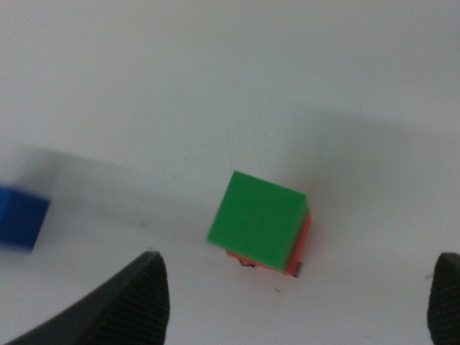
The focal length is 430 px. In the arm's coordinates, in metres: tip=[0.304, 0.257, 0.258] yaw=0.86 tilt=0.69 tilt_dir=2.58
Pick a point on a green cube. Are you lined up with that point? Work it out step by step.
Green cube: at (258, 219)
Where the gripper would land if lowered straight down: (318, 309)
Error right in the picture ≈ -0.034 m
Error up in the picture ≈ 0.050 m
Picture right, in the arm's axes = (cos(yaw), sin(yaw)) = (cos(0.86), sin(0.86)) = (0.652, 0.758)
Picture up, in the arm's axes = (-sin(yaw), cos(yaw)) = (-0.758, 0.652)
Move = error right * picture right + error up * picture up = -0.034 * (0.652, 0.758) + 0.050 * (-0.758, 0.652) = (-0.060, 0.007) m
Goal = tip + move = (0.304, 0.257) + (-0.060, 0.007) = (0.244, 0.264) m
Distance to move = sqrt((-0.060)^2 + 0.007^2) = 0.060 m
Lined up (within 0.02 m)? 0.060 >= 0.02, so no
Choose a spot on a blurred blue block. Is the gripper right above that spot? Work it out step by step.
Blurred blue block: at (3, 215)
Where the gripper would land if lowered straight down: (318, 309)
Error right in the picture ≈ -0.251 m
Error up in the picture ≈ 0.070 m
Picture right, in the arm's axes = (cos(yaw), sin(yaw)) = (cos(0.86), sin(0.86)) = (0.652, 0.758)
Picture up, in the arm's axes = (-sin(yaw), cos(yaw)) = (-0.758, 0.652)
Move = error right * picture right + error up * picture up = -0.251 * (0.652, 0.758) + 0.070 * (-0.758, 0.652) = (-0.217, -0.145) m
Goal = tip + move = (0.304, 0.257) + (-0.217, -0.145) = (0.087, 0.112) m
Distance to move = sqrt((-0.217)^2 + (-0.145)^2) = 0.261 m
Lined up (within 0.02 m)? 0.261 >= 0.02, so no
